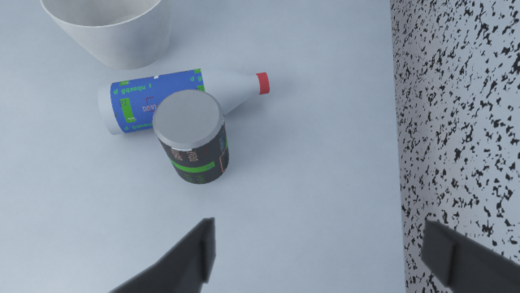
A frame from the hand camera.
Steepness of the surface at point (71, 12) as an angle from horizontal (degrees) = 77
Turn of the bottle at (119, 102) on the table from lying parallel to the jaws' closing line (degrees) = 14
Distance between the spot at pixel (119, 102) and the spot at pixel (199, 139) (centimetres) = 14
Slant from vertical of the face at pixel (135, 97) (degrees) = 70
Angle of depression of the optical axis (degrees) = 63
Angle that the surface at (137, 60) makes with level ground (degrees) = 74
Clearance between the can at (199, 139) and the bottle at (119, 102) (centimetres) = 1
